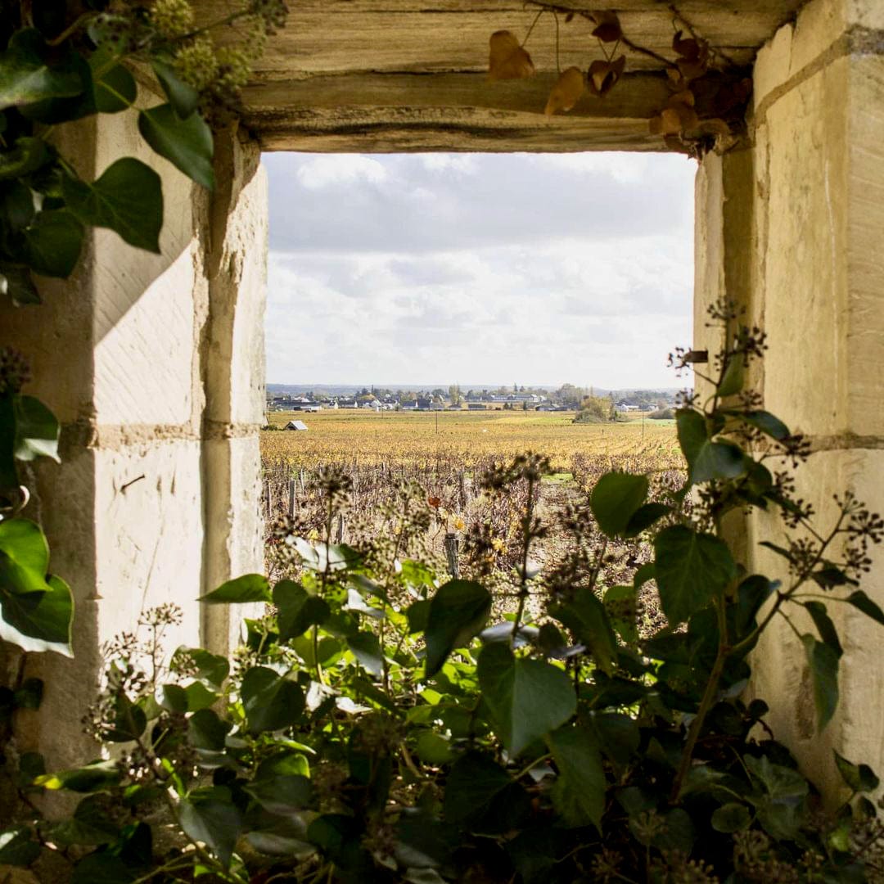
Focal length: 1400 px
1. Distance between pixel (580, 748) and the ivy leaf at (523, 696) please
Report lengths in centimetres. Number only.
12.5
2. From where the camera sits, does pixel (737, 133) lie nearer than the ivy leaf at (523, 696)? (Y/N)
N
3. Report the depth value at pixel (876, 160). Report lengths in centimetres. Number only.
169.2
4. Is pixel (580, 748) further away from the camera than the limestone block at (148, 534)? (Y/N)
N
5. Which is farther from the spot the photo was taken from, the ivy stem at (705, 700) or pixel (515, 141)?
pixel (515, 141)
